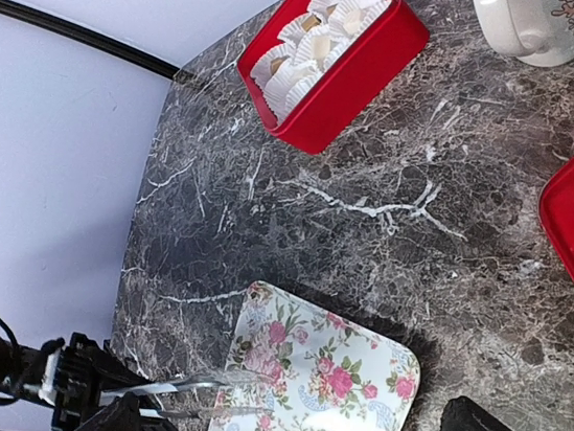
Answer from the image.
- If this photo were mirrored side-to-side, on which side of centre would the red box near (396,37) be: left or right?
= left
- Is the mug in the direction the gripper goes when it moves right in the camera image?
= yes
